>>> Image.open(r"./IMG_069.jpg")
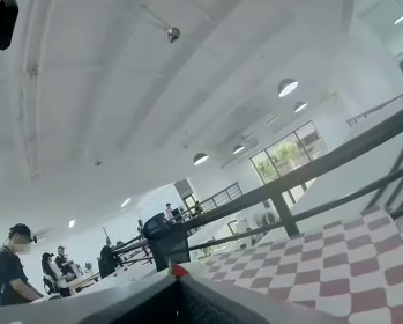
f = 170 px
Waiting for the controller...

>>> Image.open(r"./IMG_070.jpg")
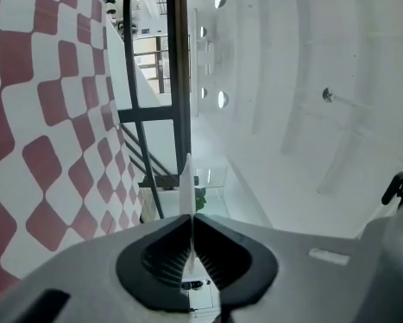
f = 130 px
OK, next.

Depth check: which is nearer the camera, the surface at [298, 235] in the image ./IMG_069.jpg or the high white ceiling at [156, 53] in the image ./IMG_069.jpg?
The surface at [298, 235] in the image ./IMG_069.jpg, by the look of it.
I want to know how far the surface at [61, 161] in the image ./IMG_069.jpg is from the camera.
The surface at [61, 161] in the image ./IMG_069.jpg sits about 3.88 m away.
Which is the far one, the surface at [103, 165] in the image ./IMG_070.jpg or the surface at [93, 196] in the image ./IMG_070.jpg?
I think the surface at [103, 165] in the image ./IMG_070.jpg.
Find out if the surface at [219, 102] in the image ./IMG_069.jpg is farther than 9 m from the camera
No.
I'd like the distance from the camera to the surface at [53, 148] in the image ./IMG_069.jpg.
The camera is 3.34 m from the surface at [53, 148] in the image ./IMG_069.jpg.
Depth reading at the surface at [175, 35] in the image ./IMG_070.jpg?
Estimated at 0.37 m.
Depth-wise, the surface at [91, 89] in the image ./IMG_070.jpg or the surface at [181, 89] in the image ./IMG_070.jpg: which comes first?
Going with the surface at [91, 89] in the image ./IMG_070.jpg.
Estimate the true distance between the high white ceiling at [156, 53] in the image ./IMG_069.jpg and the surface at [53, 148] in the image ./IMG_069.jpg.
It comes to 3.13 m.
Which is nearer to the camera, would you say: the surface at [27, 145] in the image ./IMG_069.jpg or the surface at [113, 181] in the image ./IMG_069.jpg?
The surface at [27, 145] in the image ./IMG_069.jpg is the nearer one.
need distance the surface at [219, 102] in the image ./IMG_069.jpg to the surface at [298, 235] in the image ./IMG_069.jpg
I'd say 5.11 m.
